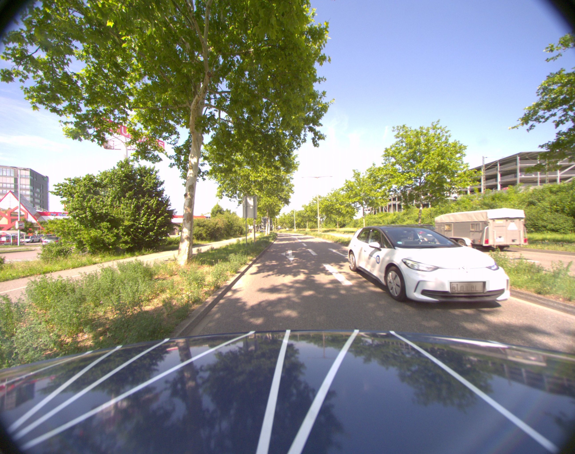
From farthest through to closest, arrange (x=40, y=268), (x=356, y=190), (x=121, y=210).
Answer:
(x=356, y=190) → (x=121, y=210) → (x=40, y=268)

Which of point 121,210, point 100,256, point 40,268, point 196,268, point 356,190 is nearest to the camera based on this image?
point 196,268

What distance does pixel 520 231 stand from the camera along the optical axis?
359 inches

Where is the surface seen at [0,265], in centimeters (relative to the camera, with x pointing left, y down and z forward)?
(1097, 139, 769)

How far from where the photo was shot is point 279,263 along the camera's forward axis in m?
9.45

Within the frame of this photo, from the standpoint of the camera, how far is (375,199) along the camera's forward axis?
3651 cm

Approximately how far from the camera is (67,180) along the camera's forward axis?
1314 cm

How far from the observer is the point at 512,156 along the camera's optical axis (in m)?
60.0

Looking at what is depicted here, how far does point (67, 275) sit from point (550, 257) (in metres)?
20.7

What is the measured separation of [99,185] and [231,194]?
31.2 ft

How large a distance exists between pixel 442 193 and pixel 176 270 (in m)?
25.6

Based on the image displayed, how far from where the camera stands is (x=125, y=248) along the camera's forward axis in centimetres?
1232

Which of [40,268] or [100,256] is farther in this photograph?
[100,256]

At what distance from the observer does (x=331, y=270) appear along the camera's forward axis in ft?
25.0

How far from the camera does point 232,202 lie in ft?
80.0

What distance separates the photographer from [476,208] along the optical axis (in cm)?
2965

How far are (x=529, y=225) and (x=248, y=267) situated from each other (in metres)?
12.6

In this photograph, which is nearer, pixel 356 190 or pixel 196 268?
pixel 196 268

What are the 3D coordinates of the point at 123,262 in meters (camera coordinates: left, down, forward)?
(9.02, 1.81, 11.04)

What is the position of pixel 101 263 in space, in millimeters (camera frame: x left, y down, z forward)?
(9598, 1771, 10340)

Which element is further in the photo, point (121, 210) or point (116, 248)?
point (121, 210)

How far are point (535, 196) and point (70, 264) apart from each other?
43663mm

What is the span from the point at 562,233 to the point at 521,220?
16628 millimetres
